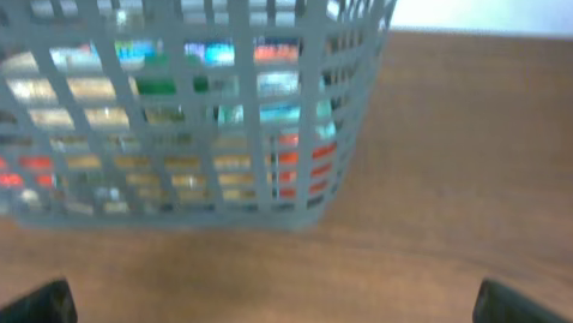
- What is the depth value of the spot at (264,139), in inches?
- 10.2 in from the camera.
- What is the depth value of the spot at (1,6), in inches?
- 6.9 in from the camera.
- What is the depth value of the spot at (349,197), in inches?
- 15.8 in from the camera.
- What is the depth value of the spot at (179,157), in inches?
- 11.0 in from the camera.
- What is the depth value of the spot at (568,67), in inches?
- 21.3 in from the camera.
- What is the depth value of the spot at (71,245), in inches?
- 14.5 in from the camera.
